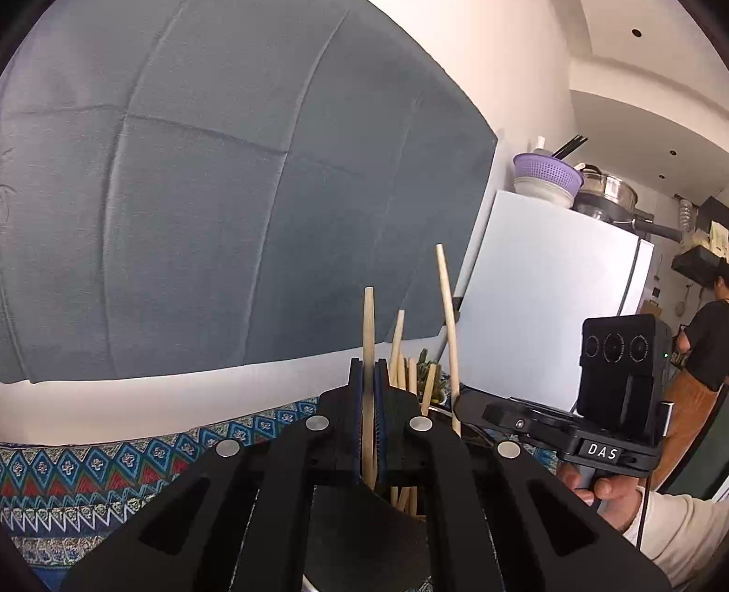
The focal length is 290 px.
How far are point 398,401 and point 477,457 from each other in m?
0.03

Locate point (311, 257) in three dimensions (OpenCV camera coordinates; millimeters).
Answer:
(-77, -56, 408)

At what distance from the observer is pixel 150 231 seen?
0.24m

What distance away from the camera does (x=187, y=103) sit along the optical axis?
0.21 meters

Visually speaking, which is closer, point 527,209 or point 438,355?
point 527,209

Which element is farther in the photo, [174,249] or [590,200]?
[590,200]

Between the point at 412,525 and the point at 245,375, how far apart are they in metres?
0.38

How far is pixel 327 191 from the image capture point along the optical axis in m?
0.38

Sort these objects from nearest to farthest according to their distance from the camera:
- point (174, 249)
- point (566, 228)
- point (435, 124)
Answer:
point (174, 249) → point (435, 124) → point (566, 228)

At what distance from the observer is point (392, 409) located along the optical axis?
87 mm

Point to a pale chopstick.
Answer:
(368, 347)

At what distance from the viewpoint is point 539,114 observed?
2.838 feet

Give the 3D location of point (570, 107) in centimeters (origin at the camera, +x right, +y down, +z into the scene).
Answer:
(145.4, -133.4, 129.0)

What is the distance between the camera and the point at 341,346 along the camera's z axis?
21.30 inches

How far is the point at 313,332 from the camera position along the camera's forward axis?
0.47m

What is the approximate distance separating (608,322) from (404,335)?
0.54 meters

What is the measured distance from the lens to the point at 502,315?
0.77m

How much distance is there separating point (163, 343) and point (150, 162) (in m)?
0.21
